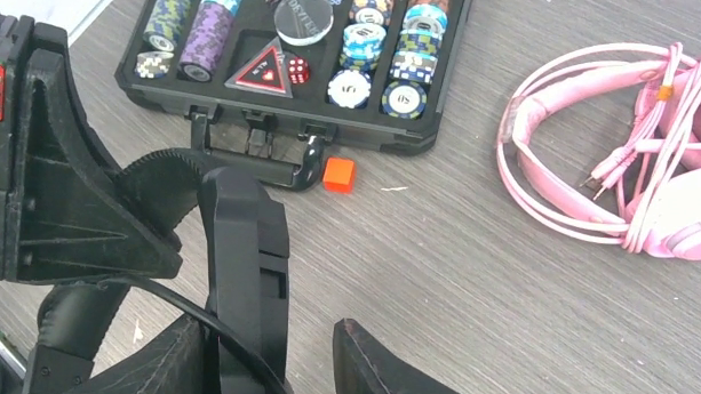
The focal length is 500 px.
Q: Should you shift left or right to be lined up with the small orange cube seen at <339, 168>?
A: right
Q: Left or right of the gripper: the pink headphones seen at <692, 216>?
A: right
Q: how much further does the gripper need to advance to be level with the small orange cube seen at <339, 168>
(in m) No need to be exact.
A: 0.30
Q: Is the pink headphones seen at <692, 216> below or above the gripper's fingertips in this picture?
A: above
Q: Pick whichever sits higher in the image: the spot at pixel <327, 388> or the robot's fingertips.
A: the robot's fingertips
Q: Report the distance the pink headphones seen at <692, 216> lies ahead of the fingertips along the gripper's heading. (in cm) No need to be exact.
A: 17
